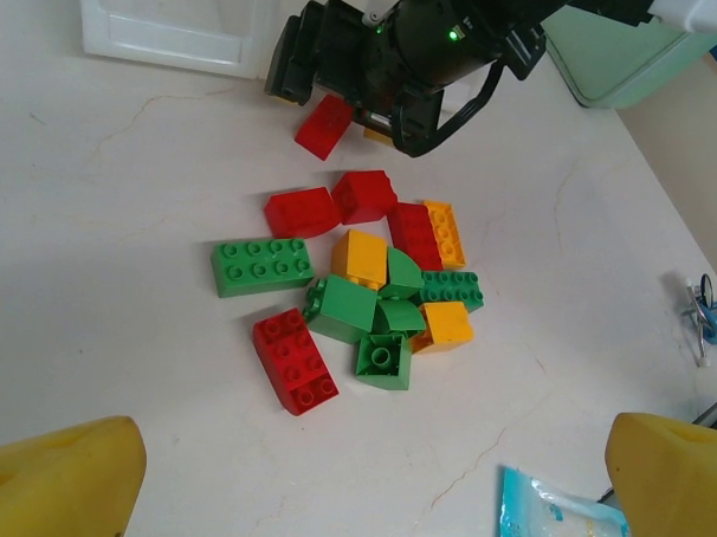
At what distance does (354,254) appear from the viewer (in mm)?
333

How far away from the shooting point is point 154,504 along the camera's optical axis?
246mm

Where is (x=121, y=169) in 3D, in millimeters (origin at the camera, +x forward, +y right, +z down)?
(314, -160, -67)

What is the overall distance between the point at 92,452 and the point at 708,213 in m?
0.857

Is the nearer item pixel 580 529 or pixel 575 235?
pixel 580 529

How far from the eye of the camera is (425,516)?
12.23 inches

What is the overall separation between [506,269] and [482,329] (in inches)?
3.17

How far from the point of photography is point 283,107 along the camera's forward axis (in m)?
0.405

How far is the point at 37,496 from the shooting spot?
0.068 meters

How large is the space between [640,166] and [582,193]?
0.192 metres

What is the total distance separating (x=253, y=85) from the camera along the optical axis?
0.400m

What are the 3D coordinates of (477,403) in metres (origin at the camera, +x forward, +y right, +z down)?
(0.368, 0.095, 0.108)

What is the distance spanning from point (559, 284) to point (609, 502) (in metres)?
0.203

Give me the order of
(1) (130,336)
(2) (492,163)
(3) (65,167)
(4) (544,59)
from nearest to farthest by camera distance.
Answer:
(1) (130,336) < (3) (65,167) < (2) (492,163) < (4) (544,59)

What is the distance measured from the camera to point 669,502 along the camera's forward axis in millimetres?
75

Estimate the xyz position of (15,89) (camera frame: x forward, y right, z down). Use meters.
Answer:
(0.304, -0.224, -0.117)

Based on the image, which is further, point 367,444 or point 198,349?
point 367,444

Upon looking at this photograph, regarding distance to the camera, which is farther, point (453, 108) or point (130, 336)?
point (453, 108)

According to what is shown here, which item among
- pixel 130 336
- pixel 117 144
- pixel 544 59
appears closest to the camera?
pixel 130 336

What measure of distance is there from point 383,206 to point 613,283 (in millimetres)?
320

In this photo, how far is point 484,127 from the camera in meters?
0.537

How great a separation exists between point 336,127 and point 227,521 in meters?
0.301

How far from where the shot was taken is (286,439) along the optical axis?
0.290 m
